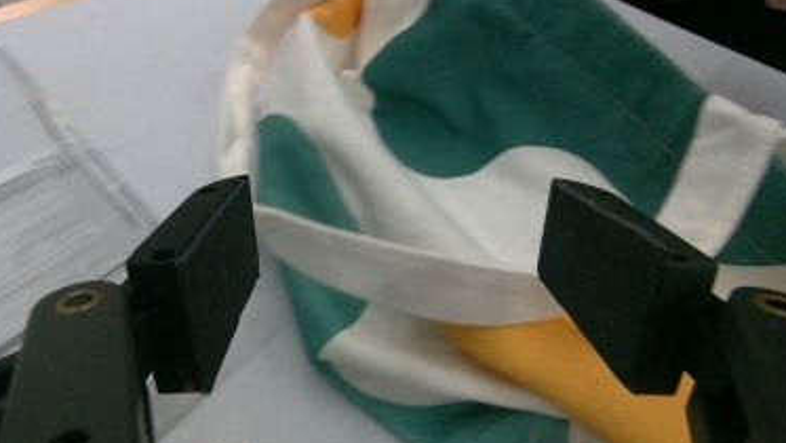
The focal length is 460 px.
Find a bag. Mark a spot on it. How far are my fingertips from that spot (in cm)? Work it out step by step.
Where the fingertips would meet: at (388, 199), depth ≈ 10.8 cm
Bag: at (439, 87), depth ≈ 24.7 cm
Forward = object depth - fingertip depth = 24.7 - 10.8 = 13.9 cm
Right of the fingertips ≈ 3.3 cm
Down from the fingertips ≈ -6.7 cm
Straight-line distance = √(forward² + right² + down²) = √(13.9² + 3.3² + (-6.7)²) = 15.8 cm
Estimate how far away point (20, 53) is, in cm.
32.3
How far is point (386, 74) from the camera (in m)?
0.26
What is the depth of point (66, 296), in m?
0.07
